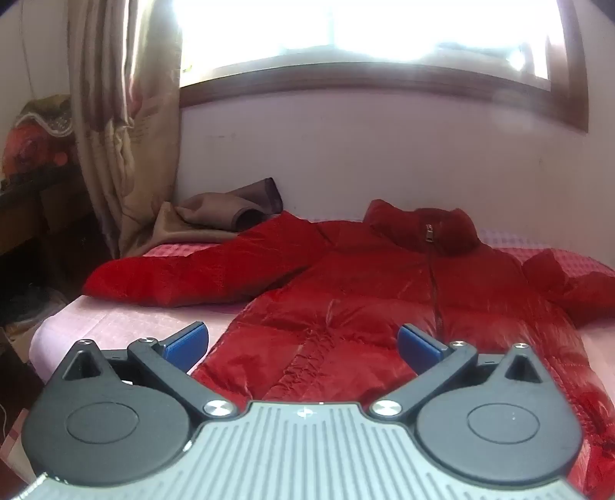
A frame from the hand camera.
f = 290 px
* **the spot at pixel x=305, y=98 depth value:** 61cm
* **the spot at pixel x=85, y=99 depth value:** 59cm
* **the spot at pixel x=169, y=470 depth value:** 4cm
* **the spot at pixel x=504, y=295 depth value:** 34cm
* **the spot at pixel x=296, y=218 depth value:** 48cm
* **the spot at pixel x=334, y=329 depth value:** 31cm
